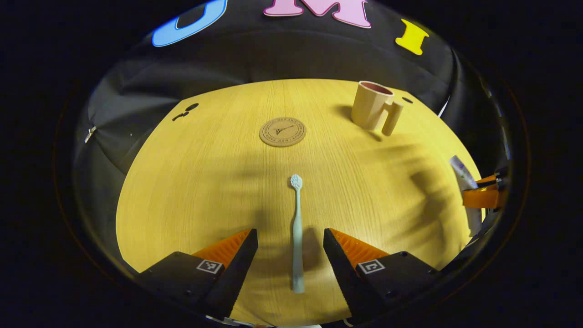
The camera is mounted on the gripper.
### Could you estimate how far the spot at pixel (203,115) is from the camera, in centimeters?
33.3 cm

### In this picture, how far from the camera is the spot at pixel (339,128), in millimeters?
270 mm

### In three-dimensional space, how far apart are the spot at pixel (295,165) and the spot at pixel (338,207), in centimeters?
9.4 cm

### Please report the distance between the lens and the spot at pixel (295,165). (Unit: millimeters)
220 mm

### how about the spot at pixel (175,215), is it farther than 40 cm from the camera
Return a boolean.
False

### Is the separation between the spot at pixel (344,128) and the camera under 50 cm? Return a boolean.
True

